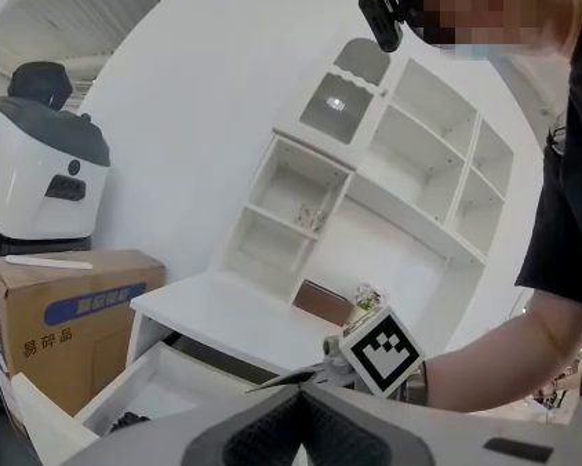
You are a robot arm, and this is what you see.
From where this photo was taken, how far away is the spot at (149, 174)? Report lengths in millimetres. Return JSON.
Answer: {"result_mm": 870}
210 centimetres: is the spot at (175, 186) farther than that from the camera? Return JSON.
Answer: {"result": false}
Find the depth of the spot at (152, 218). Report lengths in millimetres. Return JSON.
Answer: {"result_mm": 853}
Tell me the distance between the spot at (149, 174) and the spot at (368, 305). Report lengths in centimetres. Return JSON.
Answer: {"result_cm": 112.1}
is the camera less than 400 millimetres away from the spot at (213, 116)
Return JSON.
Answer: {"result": false}
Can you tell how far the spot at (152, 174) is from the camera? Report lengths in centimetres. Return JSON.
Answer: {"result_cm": 87.0}
